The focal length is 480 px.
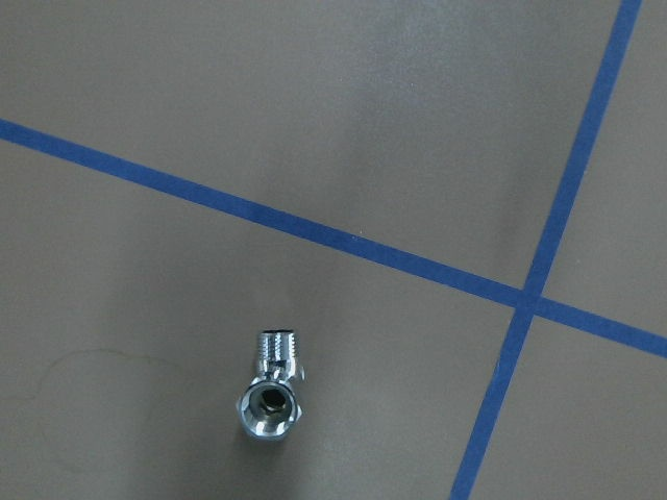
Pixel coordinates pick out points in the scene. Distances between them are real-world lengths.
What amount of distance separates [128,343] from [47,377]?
48 mm

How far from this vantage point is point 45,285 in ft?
0.833

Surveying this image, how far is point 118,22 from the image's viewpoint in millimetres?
248

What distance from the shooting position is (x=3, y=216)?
0.253 meters

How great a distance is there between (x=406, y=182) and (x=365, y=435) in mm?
134

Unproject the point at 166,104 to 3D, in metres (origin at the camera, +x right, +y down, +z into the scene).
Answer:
(-0.087, -0.074, 0.249)

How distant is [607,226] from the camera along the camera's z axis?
0.802 ft

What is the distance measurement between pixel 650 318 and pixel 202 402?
0.775 feet

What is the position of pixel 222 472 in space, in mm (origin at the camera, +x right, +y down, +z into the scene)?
(-59, 119, 255)

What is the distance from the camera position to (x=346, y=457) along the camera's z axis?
9.94 inches

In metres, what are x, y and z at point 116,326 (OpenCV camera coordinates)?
(-0.115, 0.041, 0.254)

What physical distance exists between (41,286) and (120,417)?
81 mm

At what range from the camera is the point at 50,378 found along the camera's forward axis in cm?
25.6

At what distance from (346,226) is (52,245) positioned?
15.5 cm

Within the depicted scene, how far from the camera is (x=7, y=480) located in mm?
258

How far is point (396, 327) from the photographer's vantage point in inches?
9.82

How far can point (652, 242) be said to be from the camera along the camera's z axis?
244 millimetres

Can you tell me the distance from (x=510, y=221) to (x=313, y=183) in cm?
10.3
